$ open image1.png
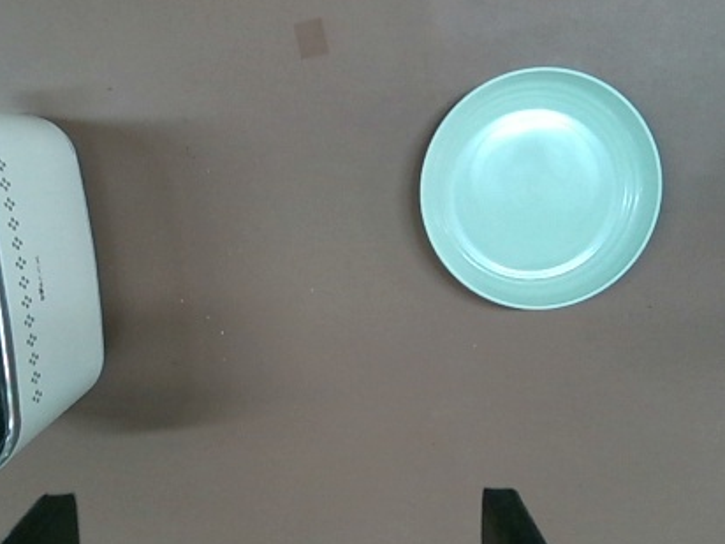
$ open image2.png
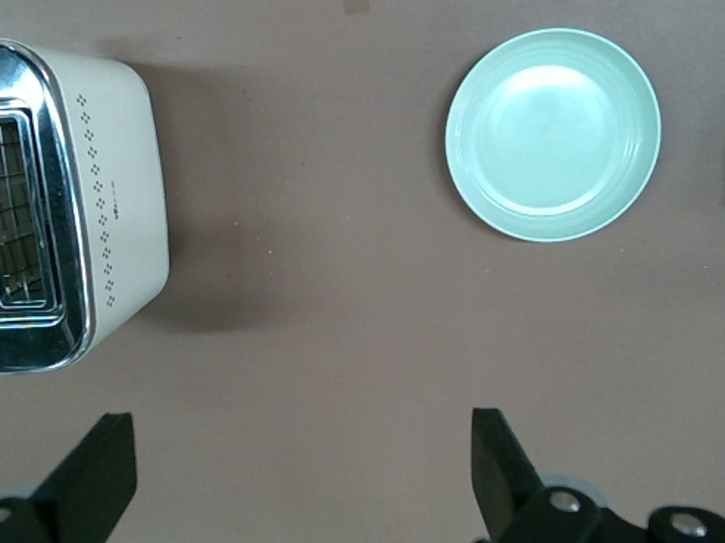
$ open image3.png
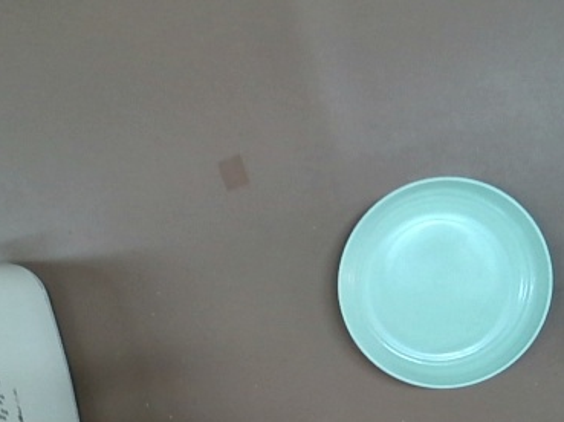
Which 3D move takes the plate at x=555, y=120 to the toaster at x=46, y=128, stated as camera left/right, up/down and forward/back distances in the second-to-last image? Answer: left: 0.411 m, down: 0.029 m, back: 0.152 m
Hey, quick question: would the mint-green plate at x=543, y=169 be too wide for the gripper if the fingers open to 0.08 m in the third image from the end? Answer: yep
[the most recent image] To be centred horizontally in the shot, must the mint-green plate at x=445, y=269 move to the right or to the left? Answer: left
